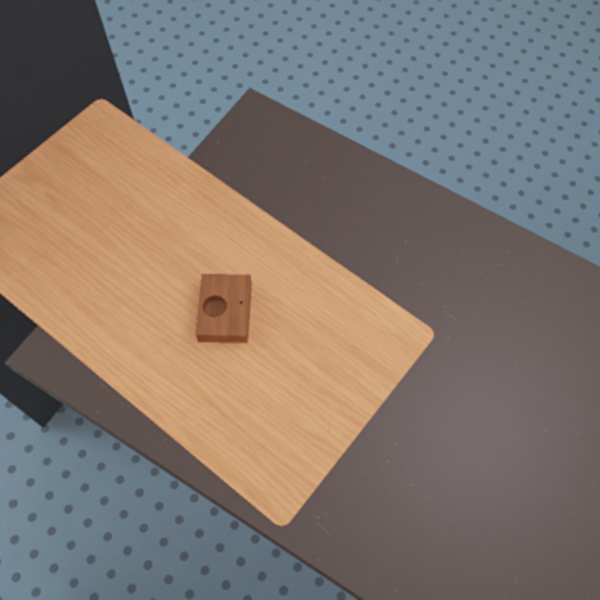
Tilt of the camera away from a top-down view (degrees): 26
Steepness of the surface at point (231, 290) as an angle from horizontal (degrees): 0
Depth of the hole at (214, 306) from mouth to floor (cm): 1.6
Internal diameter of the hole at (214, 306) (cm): 3.2
